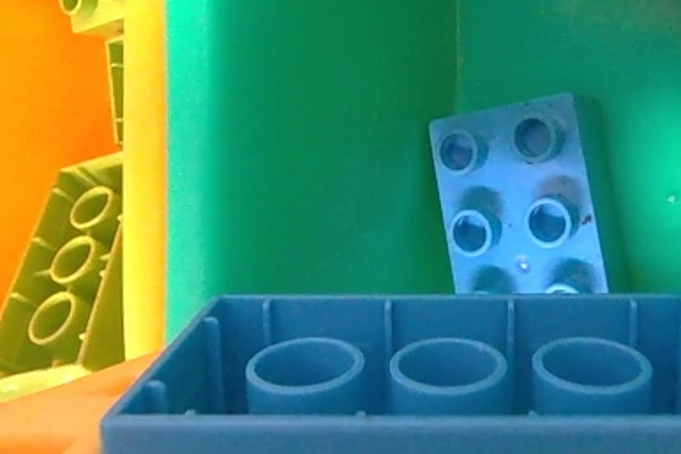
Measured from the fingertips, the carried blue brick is 2.5cm away.
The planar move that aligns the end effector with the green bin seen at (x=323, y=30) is 2.3cm left and 3.3cm up.
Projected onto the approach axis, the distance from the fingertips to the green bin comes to 5.3cm.
